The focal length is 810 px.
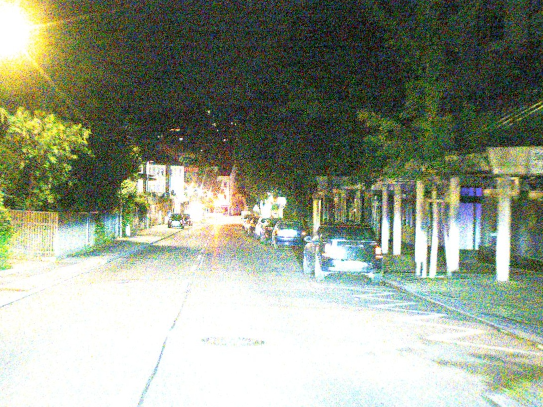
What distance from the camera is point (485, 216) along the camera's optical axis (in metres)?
26.1

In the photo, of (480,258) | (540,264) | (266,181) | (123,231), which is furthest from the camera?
(266,181)

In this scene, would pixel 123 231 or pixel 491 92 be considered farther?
pixel 123 231

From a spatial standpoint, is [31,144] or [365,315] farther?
[31,144]

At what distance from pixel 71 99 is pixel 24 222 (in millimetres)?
5798

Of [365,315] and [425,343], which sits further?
[365,315]

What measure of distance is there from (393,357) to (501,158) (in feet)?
35.6

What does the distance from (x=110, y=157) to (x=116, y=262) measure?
32.2 ft

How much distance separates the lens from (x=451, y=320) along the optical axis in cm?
1283

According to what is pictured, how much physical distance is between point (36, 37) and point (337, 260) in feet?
50.8

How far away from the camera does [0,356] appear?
8.72 m

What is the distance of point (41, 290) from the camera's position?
1677cm

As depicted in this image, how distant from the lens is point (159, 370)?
25.8ft

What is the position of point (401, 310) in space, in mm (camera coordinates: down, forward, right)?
(1771, 13996, 2239)

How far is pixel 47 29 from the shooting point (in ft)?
92.8

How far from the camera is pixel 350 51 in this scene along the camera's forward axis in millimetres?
27543

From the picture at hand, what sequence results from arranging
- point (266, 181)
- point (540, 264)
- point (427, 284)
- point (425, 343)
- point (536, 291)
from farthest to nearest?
point (266, 181) → point (540, 264) → point (427, 284) → point (536, 291) → point (425, 343)

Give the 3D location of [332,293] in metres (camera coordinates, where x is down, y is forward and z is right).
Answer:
(1.81, 16.97, 1.28)

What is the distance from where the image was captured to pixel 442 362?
349 inches

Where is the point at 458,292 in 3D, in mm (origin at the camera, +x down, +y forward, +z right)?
(1821, 17325, 3986)

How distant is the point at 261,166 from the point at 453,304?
4344 centimetres

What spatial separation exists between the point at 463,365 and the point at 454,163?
1391 centimetres

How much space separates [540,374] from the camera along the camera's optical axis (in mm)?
8267
